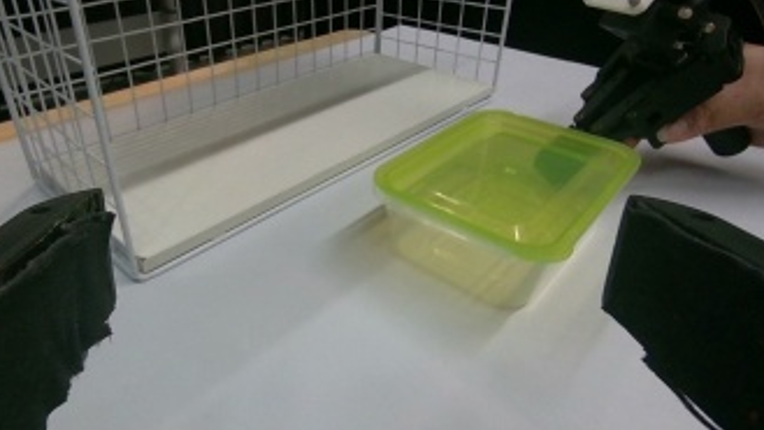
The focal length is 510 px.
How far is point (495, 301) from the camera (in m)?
0.272
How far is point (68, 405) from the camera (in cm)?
22.0
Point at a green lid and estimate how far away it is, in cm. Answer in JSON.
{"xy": [512, 177], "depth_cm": 33.9}
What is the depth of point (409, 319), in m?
0.261
